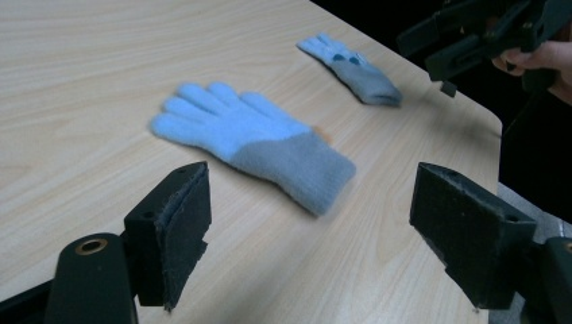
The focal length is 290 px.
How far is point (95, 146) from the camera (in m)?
0.16
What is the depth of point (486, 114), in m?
0.40
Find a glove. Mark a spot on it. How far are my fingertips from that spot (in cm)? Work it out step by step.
Where the fingertips would meet: at (311, 181), depth ≈ 11.4 cm
Glove: at (235, 124), depth ≈ 19.7 cm
Ahead = object depth − fingertip depth = 19.7 − 11.4 = 8.3 cm
Right of the fingertips ≈ -4.4 cm
Down from the fingertips ≈ -3.3 cm
Straight-line distance = √(ahead² + right² + down²) = √(8.3² + (-4.4)² + (-3.3)²) = 10.0 cm
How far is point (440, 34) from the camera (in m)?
0.29
